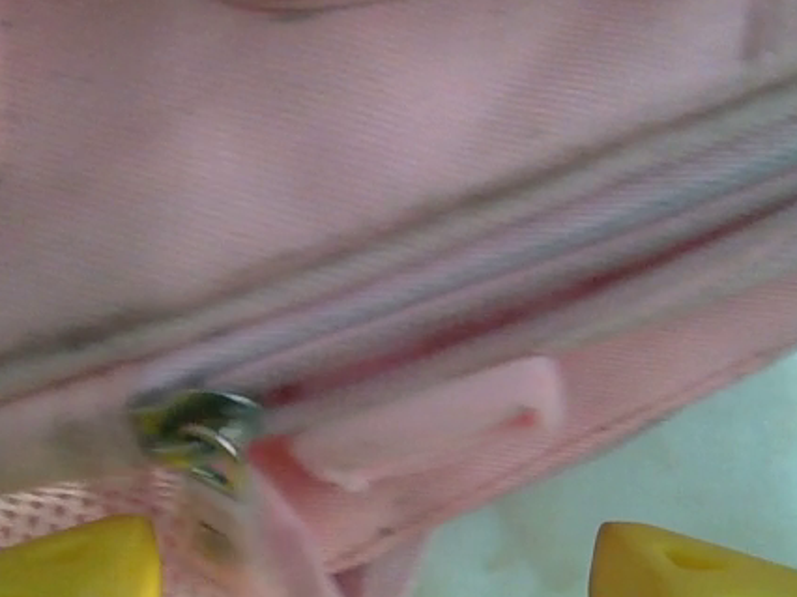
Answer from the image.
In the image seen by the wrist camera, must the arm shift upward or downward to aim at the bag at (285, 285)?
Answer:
Nudge it up.
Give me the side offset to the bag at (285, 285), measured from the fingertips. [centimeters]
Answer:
Close to 1.0 centimeters to the left.
